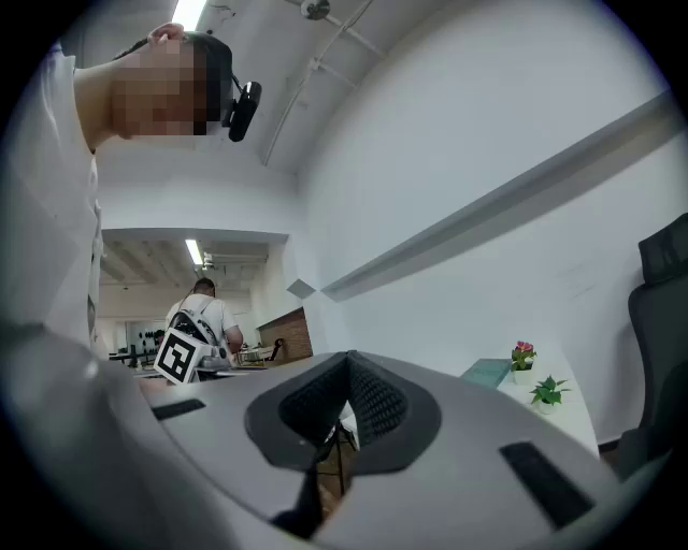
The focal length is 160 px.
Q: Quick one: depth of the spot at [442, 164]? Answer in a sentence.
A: Its depth is about 61 cm.
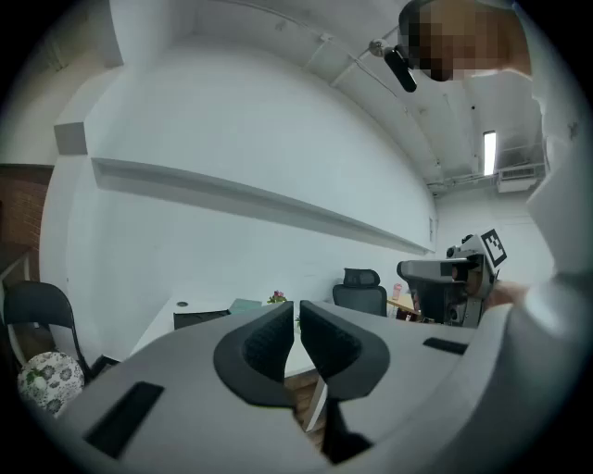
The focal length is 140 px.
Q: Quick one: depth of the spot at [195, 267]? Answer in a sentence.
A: Its depth is about 71 cm.
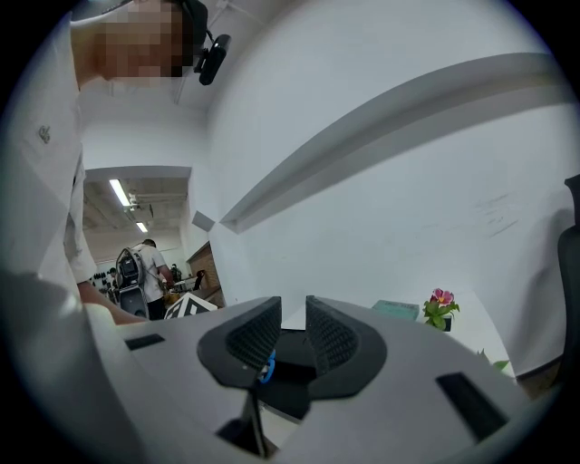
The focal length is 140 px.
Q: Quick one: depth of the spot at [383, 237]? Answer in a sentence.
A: Its depth is about 47 cm.
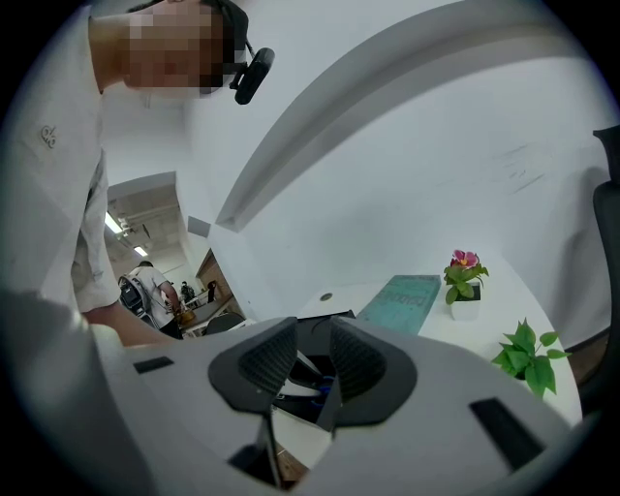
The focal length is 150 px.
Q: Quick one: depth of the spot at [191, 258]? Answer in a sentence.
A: Its depth is about 309 cm.
